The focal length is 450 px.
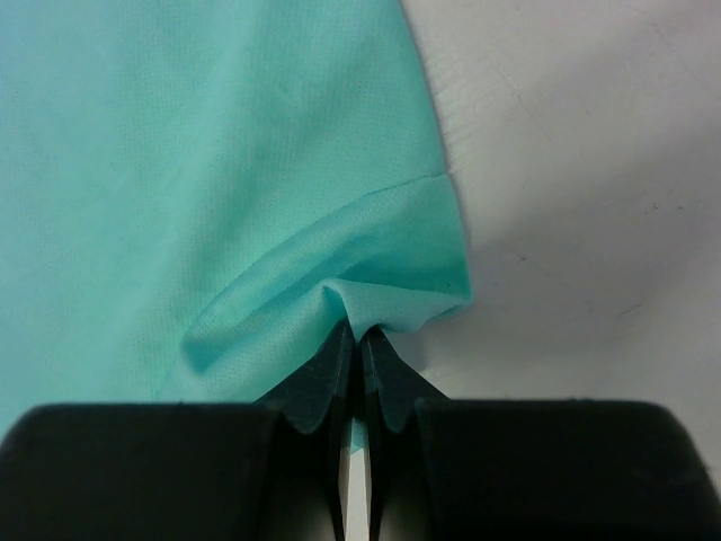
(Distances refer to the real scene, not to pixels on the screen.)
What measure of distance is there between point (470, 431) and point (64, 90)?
0.654 ft

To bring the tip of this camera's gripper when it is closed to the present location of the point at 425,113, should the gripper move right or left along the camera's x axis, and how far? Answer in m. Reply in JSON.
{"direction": "right", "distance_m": 0.024}

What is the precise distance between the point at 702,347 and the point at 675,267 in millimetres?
28

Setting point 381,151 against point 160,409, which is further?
point 381,151

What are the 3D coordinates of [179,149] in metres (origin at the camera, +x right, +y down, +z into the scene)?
(-0.067, -0.045, 0.166)

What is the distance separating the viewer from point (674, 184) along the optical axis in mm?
126

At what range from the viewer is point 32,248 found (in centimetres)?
19.3

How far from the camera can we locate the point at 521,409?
33 mm

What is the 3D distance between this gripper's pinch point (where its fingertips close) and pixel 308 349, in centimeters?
2.6

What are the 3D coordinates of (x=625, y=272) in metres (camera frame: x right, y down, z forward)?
(0.083, 0.001, 0.136)

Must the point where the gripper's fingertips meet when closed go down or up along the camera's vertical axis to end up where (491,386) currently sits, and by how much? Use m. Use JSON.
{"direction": "down", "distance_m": 0.023}

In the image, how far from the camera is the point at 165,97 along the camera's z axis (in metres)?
0.16

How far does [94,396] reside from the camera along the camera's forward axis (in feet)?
0.66

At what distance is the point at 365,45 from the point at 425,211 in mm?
55

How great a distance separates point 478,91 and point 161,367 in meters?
0.16

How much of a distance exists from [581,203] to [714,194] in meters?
0.04

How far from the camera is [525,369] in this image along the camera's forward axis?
154 mm

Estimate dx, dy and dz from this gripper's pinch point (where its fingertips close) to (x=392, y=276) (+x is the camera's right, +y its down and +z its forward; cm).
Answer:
(1.5, -1.6, 0.7)

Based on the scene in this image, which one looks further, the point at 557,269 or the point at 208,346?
the point at 208,346

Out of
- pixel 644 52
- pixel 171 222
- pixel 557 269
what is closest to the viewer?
pixel 644 52

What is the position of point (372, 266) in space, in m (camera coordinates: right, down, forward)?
(0.005, -0.001, 0.157)

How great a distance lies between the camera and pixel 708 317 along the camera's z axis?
0.13m

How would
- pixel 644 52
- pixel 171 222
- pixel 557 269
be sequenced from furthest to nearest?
pixel 171 222 → pixel 557 269 → pixel 644 52

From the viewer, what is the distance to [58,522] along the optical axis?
2.9 centimetres

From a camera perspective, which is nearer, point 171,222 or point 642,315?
point 642,315

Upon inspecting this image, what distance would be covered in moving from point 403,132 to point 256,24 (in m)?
0.06

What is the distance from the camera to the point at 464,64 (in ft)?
0.43
